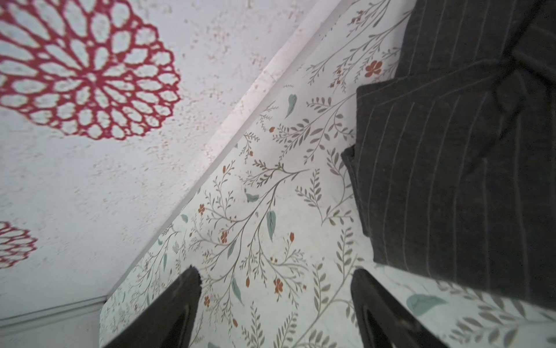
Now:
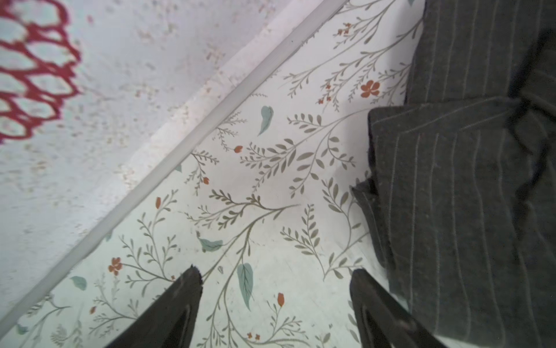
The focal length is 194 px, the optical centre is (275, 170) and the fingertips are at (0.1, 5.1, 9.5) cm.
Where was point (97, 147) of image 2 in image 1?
[191, 132]
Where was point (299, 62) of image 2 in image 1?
[318, 54]
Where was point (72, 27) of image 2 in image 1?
[176, 62]
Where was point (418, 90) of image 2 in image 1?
[401, 65]
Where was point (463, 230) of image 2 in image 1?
[416, 182]
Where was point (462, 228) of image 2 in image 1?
[416, 181]
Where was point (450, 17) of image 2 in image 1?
out of view
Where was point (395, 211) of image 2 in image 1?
[361, 167]
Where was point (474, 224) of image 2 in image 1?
[427, 177]
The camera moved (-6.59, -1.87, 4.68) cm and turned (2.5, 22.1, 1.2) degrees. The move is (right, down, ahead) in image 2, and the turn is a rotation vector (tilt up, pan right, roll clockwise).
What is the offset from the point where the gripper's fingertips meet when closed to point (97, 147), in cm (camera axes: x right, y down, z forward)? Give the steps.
Same point in image 1: (191, 132)
Lens distortion: small
With the camera's turn undone = (191, 132) rotated by (-2.5, -22.1, -1.2) degrees = (78, 134)
Parallax in x = 78 − 97 = -19 px
Pixels from centre = 78 − 275 = -197 px
Depth = (focal length × move right − pixels from centre × move ahead) ÷ parallax = (194 × (-6.59) − (-197) × 4.68) ÷ (-19) = (-1278.46 − (-921.96)) ÷ (-19) = -356.5 ÷ (-19) = 18.8 cm
Right of the camera = (x − centre x) × depth ÷ focal length = (97 − 275) × 18.8 ÷ 194 = -17.2 cm
Down from the camera = (y − centre y) × depth ÷ focal length = (147 − 170) × 18.8 ÷ 194 = -2.2 cm
From the fingertips = (right, down, depth) − fingertips = (-17.2, -2.2, 18.8) − (0.1, 5.1, 9.5) = (-17.3, -7.3, 9.3) cm
Is that point where the fingertips would close? no
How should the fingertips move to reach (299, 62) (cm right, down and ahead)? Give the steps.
Same point in image 1: (318, 54)
Lens distortion: small
With the camera's turn undone = (318, 54) rotated by (-2.5, -22.1, -1.2) degrees = (240, 66)
Parallax in x = 240 − 299 = -59 px
Pixels from centre = 240 − 275 = -35 px
Depth = (focal length × move right − pixels from centre × move ahead) ÷ parallax = (194 × (-6.59) − (-35) × 4.68) ÷ (-59) = (-1278.46 − (-163.8)) ÷ (-59) = -1114.66 ÷ (-59) = 18.9 cm
Right of the camera ≈ 2.3 cm
Down from the camera ≈ -9.7 cm
From the fingertips = (right, down, depth) − fingertips = (2.3, -9.7, 18.9) − (0.1, 5.1, 9.5) = (2.2, -14.8, 9.4) cm
Is that point where the fingertips would close? no
